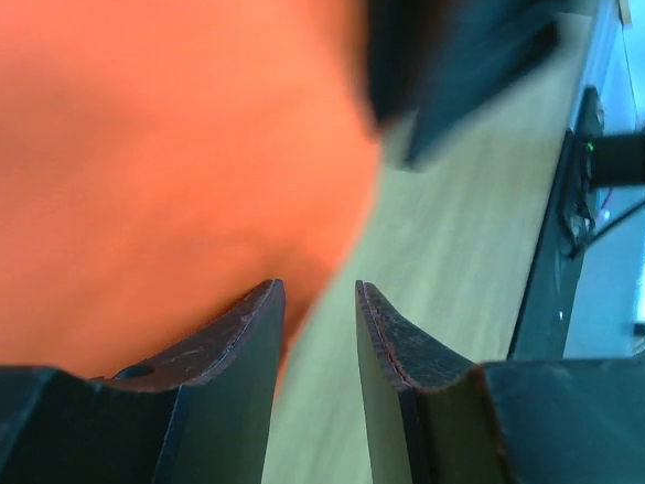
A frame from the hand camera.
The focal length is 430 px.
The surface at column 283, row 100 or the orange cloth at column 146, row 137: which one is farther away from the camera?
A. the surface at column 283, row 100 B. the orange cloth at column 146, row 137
A.
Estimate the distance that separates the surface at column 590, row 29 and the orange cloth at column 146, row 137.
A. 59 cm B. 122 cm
A.
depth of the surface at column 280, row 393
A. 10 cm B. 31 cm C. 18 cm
C.
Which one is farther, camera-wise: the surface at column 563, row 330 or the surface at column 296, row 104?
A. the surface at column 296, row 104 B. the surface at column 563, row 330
B.
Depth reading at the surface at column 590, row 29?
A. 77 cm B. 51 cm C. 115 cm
B.
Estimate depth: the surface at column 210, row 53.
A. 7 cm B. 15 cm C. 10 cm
B.
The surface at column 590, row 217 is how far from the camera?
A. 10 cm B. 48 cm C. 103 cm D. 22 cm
B.
